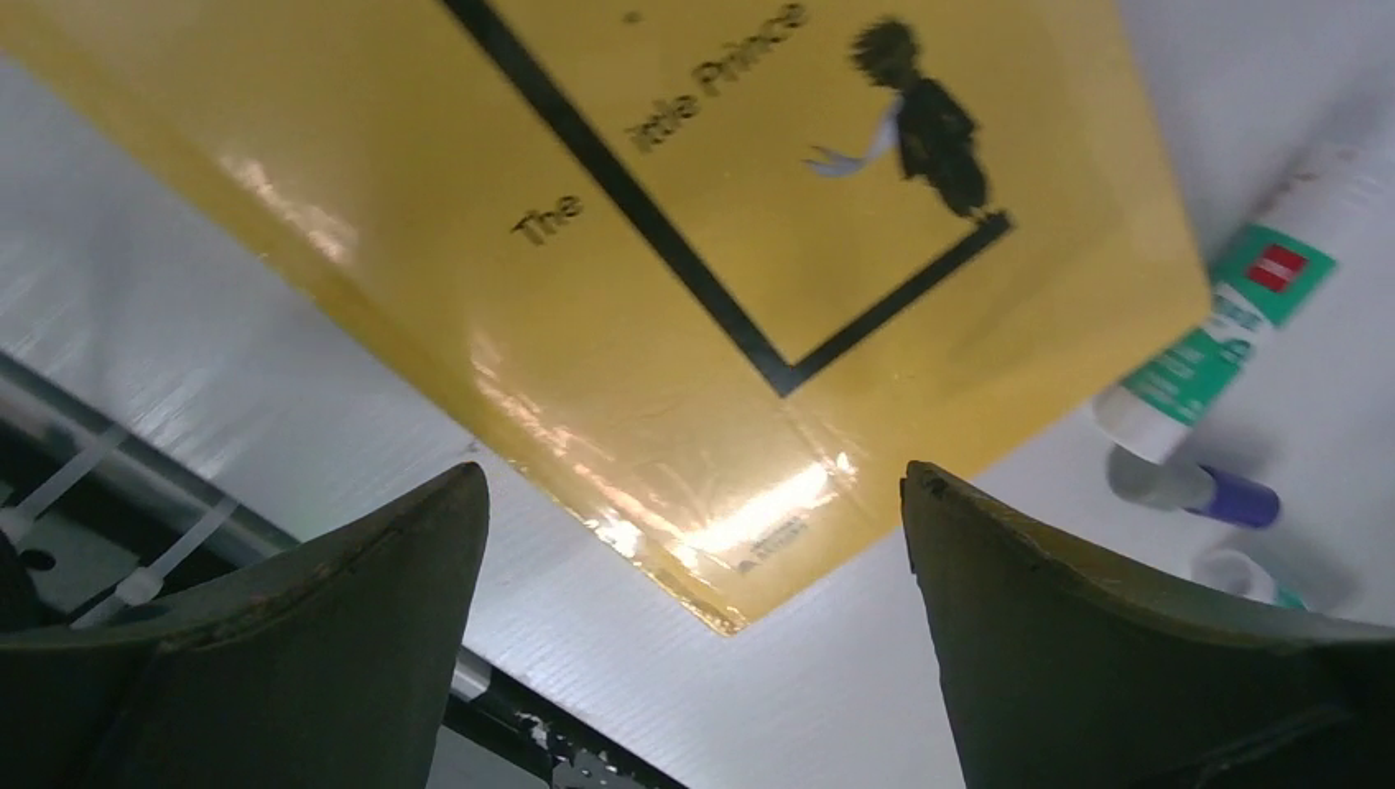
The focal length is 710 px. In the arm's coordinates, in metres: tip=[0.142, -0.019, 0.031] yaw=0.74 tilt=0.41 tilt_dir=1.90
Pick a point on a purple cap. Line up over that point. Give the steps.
Purple cap: pixel (1242, 505)
Spot straight below the gripper: (683, 447)
Offset right in the image ≈ 0.168 m
Offset up in the image ≈ -0.042 m
Image right, in the arm's axes = (cos(yaw), sin(yaw)) = (cos(0.74), sin(0.74)) = (0.738, 0.674)
Image up, in the arm's axes = (-sin(yaw), cos(yaw)) = (-0.674, 0.738)
Move = offset right × image right + offset up × image up = 0.168 × (0.738, 0.674) + (-0.042) × (-0.674, 0.738) = (0.152, 0.082) m
Goal = tip + move = (0.142, -0.019) + (0.152, 0.082) = (0.294, 0.063) m
Length of the move = √(0.152² + 0.082²) = 0.173 m
Already lined up (within 0.02 m)? 0.173 ≥ 0.02, so no
